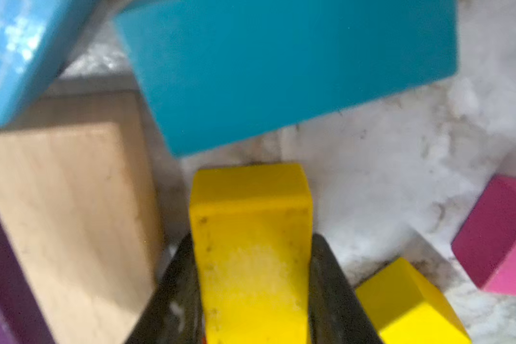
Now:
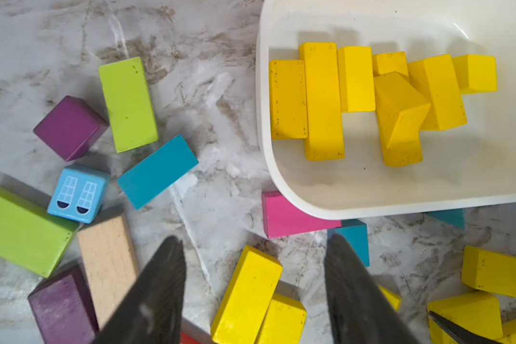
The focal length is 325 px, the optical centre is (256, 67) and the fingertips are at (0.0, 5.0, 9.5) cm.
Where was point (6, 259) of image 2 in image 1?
out of view
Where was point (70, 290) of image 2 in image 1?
out of view
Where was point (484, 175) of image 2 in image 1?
out of view
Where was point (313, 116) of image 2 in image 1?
out of view
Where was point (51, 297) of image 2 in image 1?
out of view
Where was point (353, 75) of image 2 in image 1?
out of view
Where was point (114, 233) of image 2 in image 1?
[92, 168]
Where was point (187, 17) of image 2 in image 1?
out of view
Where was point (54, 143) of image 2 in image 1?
out of view
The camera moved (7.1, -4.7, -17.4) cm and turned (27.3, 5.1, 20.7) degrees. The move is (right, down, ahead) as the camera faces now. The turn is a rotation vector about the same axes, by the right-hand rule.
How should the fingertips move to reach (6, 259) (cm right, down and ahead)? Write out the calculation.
Same point in image 1: out of view, so can't triangulate
Depth ≈ 20.4 cm
Right of the camera ≈ -15.8 cm
Down from the camera ≈ 11.3 cm
Offset = (right, down, depth) - fingertips = (-15.8, 11.3, 20.4) - (0.0, 5.0, 9.5) = (-15.8, 6.3, 10.9) cm
Would closing now pinch that exact spot? no
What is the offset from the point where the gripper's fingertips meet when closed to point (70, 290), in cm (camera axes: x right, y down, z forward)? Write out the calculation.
Same point in image 1: out of view, so can't triangulate
Depth ≈ 20.9 cm
Right of the camera ≈ -12.0 cm
Down from the camera ≈ 13.4 cm
Offset = (right, down, depth) - fingertips = (-12.0, 13.4, 20.9) - (0.0, 5.0, 9.5) = (-12.0, 8.4, 11.4) cm
Would closing now pinch that exact spot? no
